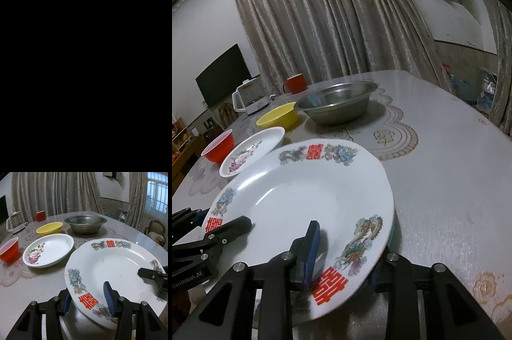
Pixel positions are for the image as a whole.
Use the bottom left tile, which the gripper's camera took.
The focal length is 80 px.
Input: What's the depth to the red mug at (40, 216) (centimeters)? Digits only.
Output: 55.9
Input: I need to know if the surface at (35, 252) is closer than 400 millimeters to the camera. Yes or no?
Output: yes
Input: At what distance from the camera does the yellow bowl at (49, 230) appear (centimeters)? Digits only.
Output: 25.9
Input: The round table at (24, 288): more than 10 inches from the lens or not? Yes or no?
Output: no
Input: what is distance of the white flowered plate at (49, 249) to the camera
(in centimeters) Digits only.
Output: 22.7
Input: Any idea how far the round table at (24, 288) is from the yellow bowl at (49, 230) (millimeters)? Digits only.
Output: 206
